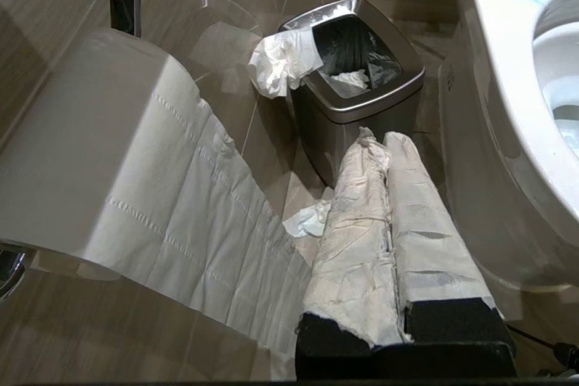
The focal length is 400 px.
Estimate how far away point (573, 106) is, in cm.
64.0
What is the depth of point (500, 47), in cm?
46.1
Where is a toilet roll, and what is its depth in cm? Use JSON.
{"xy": [117, 189], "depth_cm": 16.1}
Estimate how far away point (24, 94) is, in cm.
21.9
